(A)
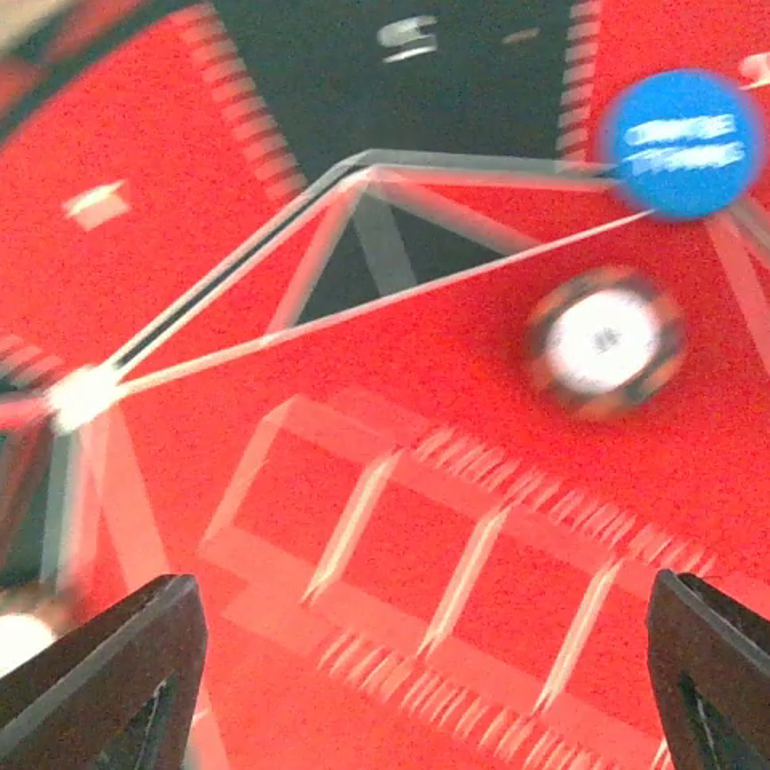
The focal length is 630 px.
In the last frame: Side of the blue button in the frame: right.
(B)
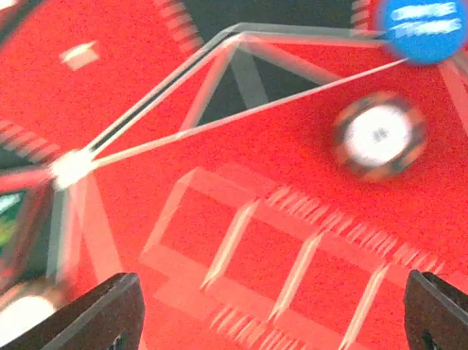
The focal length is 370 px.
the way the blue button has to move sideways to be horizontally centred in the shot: left.
